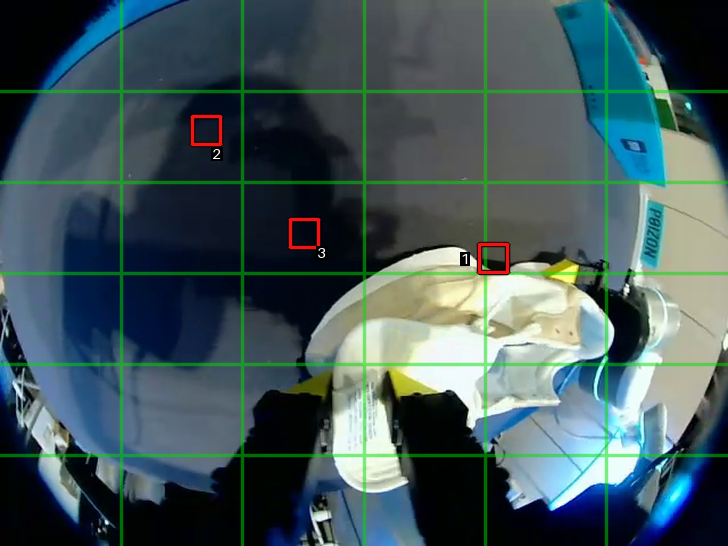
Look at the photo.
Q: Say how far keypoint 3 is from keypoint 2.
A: ~99 mm.
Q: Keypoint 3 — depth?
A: ~148 mm.
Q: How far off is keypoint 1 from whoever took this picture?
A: ~199 mm.
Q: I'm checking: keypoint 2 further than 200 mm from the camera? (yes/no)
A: No.
